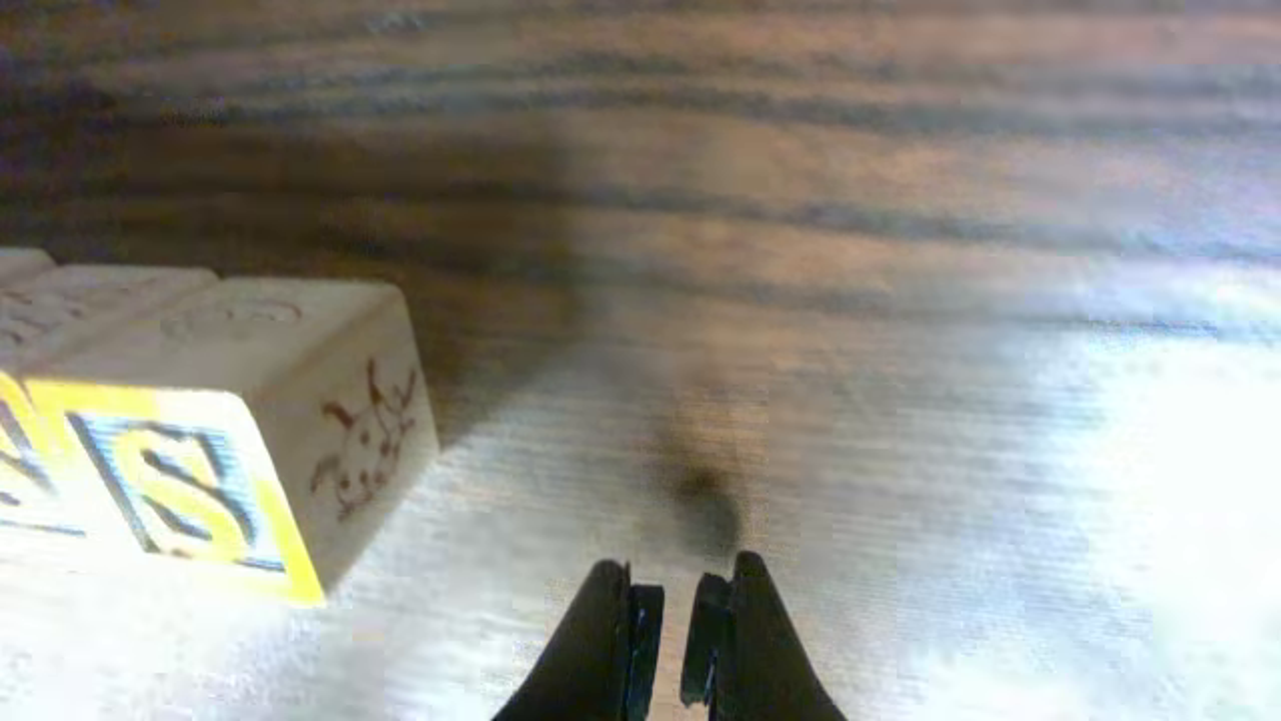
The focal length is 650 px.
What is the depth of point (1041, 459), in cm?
8.2
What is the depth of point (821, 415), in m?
0.086
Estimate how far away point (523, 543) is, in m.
0.110
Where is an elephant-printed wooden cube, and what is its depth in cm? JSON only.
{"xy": [247, 423], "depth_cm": 6.6}
